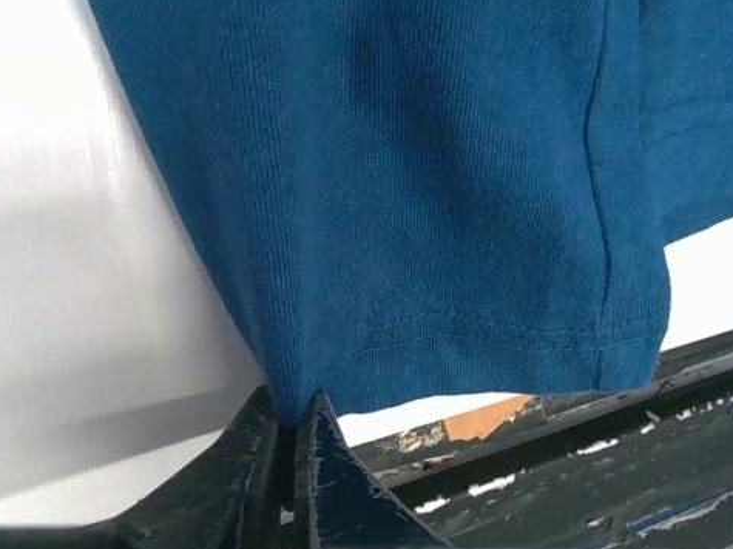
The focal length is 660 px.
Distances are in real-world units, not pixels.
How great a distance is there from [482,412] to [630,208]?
7.9 cm

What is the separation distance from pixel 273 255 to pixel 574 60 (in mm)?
72

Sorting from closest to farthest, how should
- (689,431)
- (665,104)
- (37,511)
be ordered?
(37,511)
(665,104)
(689,431)

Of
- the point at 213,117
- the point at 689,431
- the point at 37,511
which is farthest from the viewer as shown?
the point at 689,431

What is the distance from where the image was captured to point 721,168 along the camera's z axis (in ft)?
0.588

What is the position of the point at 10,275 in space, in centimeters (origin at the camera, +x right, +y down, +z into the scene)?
(-6.1, 0.0, 11.0)

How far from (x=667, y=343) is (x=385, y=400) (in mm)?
112

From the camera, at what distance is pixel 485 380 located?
0.520 ft

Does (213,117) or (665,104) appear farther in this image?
(665,104)

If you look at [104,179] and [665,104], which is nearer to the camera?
[104,179]

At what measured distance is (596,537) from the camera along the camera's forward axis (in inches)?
10.52

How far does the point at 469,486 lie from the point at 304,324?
10.9 centimetres

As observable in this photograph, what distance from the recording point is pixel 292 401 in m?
0.133

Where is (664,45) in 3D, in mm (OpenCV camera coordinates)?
(66, -51, 151)

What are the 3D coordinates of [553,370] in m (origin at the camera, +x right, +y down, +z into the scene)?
(0.043, 0.023, 0.157)

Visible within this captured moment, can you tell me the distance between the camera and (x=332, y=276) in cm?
13.7

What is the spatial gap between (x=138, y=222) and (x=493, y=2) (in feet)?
0.246

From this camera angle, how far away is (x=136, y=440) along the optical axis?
0.457 ft

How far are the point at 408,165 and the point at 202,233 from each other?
4.3cm

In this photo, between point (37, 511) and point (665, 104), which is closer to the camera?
point (37, 511)

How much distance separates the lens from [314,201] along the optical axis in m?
0.125

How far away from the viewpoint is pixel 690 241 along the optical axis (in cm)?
19.6

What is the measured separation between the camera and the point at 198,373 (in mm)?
139
